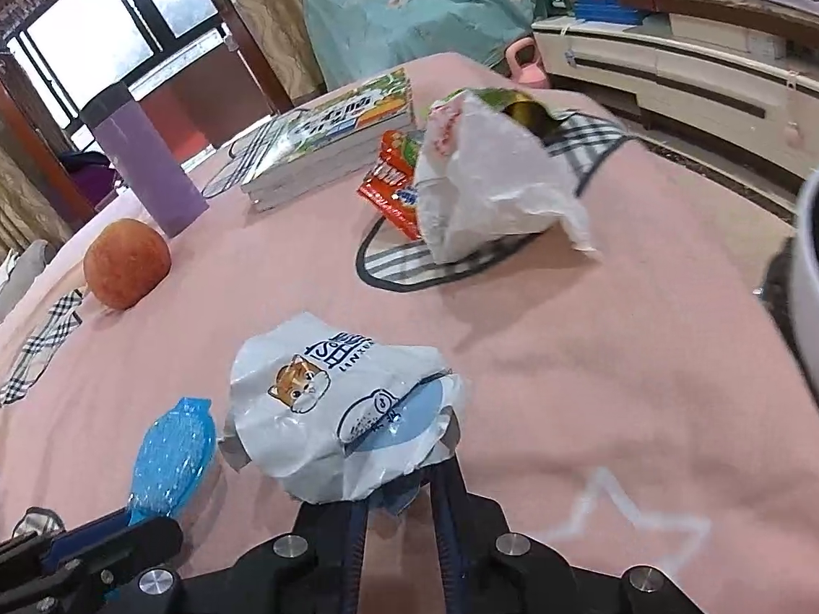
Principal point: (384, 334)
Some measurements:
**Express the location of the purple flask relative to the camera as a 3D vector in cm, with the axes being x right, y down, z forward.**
(-28.2, -22.3, 36.8)

